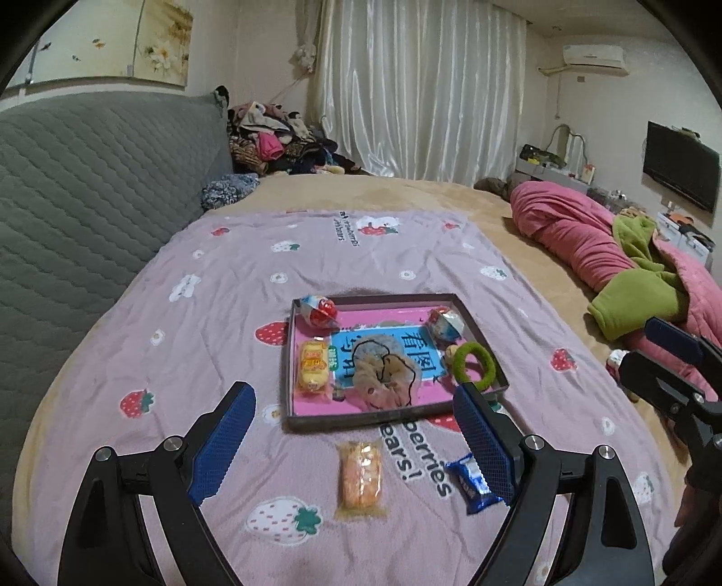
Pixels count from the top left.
<question>From this vantage point, how far off is the point at [369, 105]?</question>
<answer>1974 mm</answer>
<question>Camera distance of the point at [481, 504]?</question>
<answer>224 mm</answer>
<question>What depth does the camera see the point at [424, 433] at?</question>
<answer>322 mm</answer>
